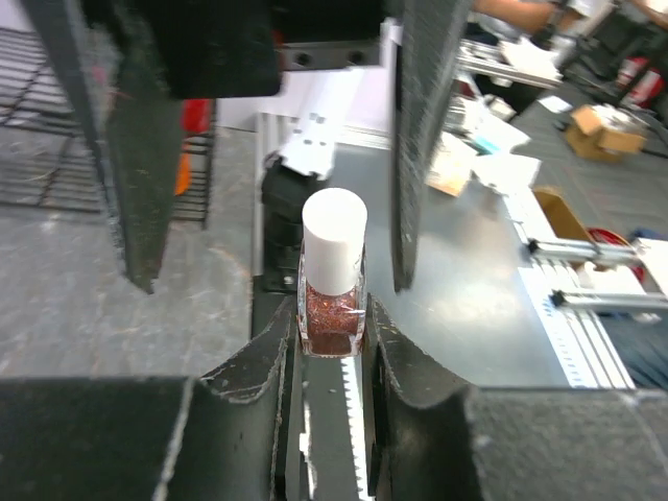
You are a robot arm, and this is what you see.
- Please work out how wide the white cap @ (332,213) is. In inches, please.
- 0.6 inches
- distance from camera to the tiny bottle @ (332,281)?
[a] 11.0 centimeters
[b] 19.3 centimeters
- [a]
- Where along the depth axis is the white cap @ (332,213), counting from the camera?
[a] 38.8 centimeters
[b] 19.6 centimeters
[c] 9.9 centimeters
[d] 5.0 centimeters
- [c]
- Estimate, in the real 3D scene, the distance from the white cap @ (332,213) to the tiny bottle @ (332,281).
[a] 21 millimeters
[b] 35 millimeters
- [a]
